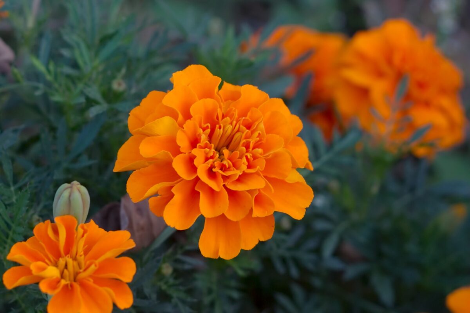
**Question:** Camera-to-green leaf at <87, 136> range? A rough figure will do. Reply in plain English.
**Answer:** Relative to the camera, the green leaf at <87, 136> sits at a depth of 23 cm.

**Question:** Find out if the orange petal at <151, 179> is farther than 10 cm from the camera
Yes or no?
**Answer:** Yes.

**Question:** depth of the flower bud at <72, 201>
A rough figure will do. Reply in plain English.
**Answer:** From the lens, the flower bud at <72, 201> is about 20 cm away.

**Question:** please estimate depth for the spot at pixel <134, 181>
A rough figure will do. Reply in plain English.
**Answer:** Judging by eye, the spot at pixel <134, 181> is 20 cm from the camera.

